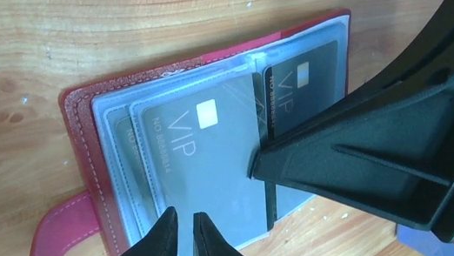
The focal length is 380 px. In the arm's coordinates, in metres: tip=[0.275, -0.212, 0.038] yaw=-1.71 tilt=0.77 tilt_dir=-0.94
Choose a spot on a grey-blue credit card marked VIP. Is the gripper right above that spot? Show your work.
Grey-blue credit card marked VIP: pixel (196, 130)
Where the gripper would land: (160, 200)
Error right in the picture ≈ 0.018 m
Error up in the picture ≈ 0.029 m
Picture right, in the arm's axes = (cos(yaw), sin(yaw)) = (cos(-1.71), sin(-1.71)) = (-0.139, -0.990)
Picture up, in the arm's axes = (-sin(yaw), cos(yaw)) = (0.990, -0.139)
Move = error right × picture right + error up × picture up = 0.018 × (-0.139, -0.990) + 0.029 × (0.990, -0.139) = (0.026, -0.022) m
Goal = tip + move = (0.275, -0.212) + (0.026, -0.022) = (0.301, -0.234) m
Length of the move = √(0.026² + (-0.022)²) = 0.034 m
Lined up (within 0.02 m)? 0.034 ≥ 0.02, so no
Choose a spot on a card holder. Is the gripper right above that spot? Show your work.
Card holder: pixel (130, 193)
Where the gripper would land: (160, 200)
Error right in the picture ≈ -0.014 m
Error up in the picture ≈ 0.006 m
Picture right, in the arm's axes = (cos(yaw), sin(yaw)) = (cos(-1.71), sin(-1.71)) = (-0.139, -0.990)
Picture up, in the arm's axes = (-sin(yaw), cos(yaw)) = (0.990, -0.139)
Move = error right × picture right + error up × picture up = -0.014 × (-0.139, -0.990) + 0.006 × (0.990, -0.139) = (0.008, 0.013) m
Goal = tip + move = (0.275, -0.212) + (0.008, 0.013) = (0.283, -0.199) m
Length of the move = √(0.008² + 0.013²) = 0.015 m
Lined up (within 0.02 m)? 0.015 < 0.02, so yes
